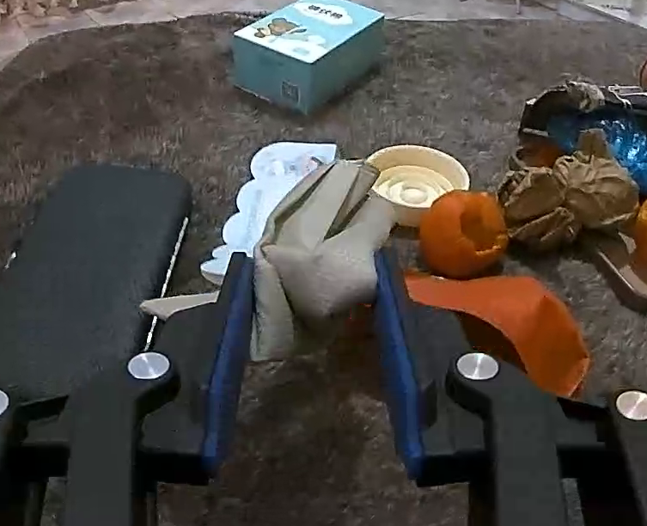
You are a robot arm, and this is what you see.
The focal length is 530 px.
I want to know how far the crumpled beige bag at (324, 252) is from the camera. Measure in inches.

~4.9 in

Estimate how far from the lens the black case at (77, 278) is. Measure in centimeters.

~23.2 cm

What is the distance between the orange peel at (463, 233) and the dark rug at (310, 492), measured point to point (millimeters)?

~138 mm

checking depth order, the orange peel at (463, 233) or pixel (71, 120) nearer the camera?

the orange peel at (463, 233)

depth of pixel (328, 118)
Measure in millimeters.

~364 mm

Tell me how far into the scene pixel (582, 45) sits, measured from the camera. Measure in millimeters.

~464 mm

